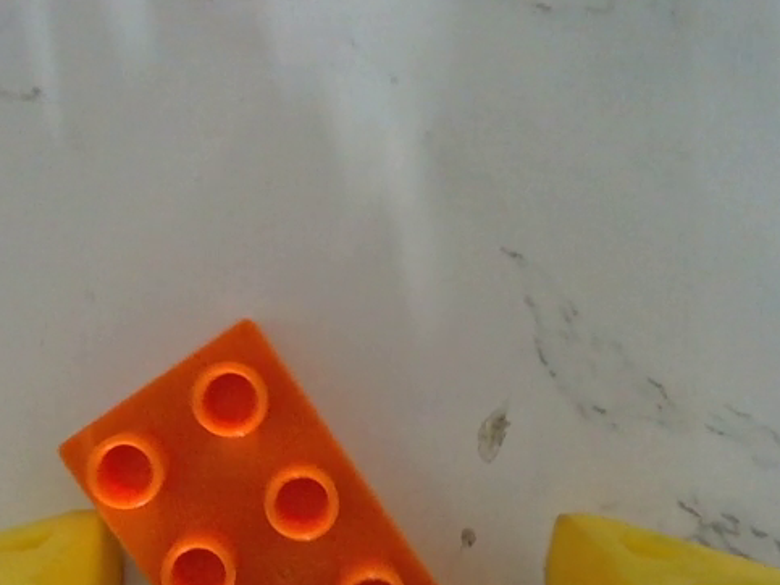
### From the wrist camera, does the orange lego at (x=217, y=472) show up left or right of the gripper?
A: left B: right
A

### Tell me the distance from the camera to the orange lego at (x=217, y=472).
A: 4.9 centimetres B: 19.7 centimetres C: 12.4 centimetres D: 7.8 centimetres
D

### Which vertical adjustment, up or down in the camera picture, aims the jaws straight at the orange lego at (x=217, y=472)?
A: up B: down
A

